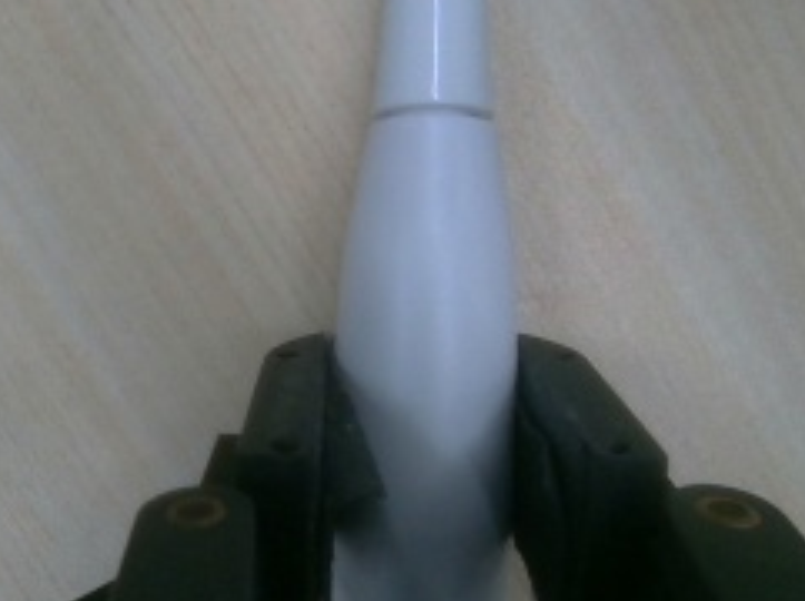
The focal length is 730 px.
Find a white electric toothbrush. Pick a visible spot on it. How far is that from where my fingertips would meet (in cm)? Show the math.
Where the fingertips would meet: pixel (406, 399), depth ≈ 11.2 cm
White electric toothbrush: pixel (422, 278), depth ≈ 8.3 cm
Ahead = object depth - fingertip depth = 8.3 - 11.2 = -2.9 cm
Right of the fingertips ≈ 0.0 cm
Down from the fingertips ≈ -1.6 cm
Straight-line distance = √(ahead² + right² + down²) = √((-2.9)² + 0.0² + (-1.6)²) = 3.3 cm
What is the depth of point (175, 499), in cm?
7.1
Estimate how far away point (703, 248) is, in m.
0.111
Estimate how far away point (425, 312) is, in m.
0.083
